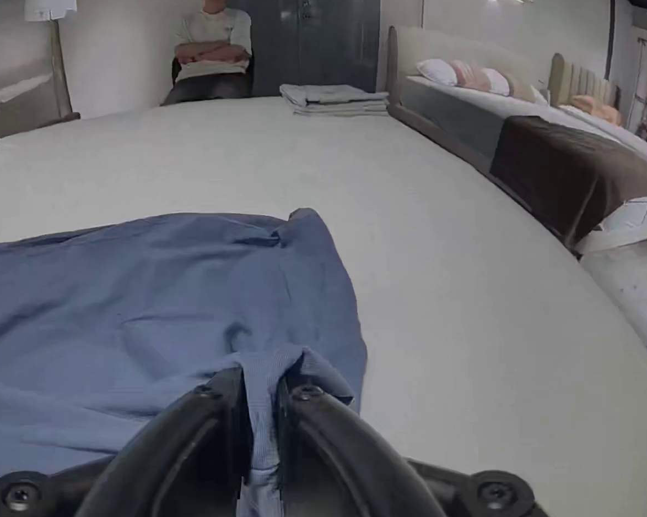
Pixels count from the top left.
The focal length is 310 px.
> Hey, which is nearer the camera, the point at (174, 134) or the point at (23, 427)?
point at (23, 427)
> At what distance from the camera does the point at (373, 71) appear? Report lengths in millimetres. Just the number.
2512
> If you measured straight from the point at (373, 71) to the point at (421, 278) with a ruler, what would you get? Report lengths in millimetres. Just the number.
2803
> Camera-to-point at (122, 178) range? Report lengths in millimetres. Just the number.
459
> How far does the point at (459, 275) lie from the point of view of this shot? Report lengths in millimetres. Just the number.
328
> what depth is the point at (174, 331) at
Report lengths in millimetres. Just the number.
200
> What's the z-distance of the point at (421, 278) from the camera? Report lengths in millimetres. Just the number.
320
